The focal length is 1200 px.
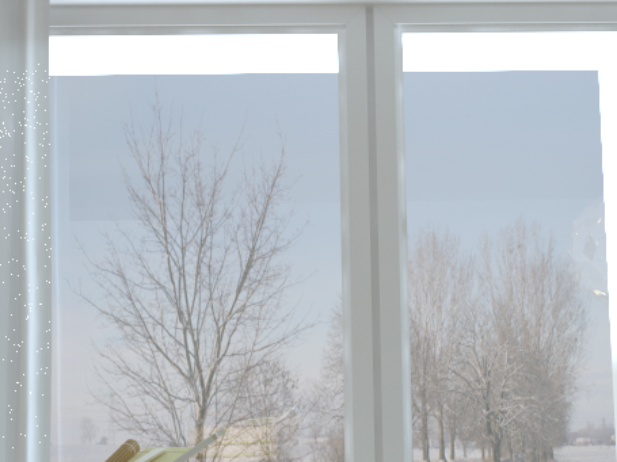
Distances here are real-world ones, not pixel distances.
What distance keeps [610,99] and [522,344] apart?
0.85 meters

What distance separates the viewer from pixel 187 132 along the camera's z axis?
153 inches

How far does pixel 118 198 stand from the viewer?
3.87m

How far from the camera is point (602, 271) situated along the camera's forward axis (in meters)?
3.77

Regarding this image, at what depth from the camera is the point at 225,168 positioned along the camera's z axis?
152 inches

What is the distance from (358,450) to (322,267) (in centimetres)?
58

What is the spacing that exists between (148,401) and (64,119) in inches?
36.6

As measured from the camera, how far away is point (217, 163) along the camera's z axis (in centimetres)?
387

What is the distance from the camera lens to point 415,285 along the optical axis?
12.4 feet

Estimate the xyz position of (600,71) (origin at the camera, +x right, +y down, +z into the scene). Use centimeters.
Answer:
(95, -52, 385)

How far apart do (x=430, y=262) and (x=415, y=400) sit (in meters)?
0.44

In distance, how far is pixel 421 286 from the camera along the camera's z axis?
379 cm

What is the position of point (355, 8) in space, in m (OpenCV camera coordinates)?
(0.15, -0.72, 3.88)

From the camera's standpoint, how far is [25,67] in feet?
12.4

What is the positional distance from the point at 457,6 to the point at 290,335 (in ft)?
3.90

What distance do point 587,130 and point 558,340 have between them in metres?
0.69

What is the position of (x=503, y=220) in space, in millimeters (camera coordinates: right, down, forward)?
(625, -35, 3804)

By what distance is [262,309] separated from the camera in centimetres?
380
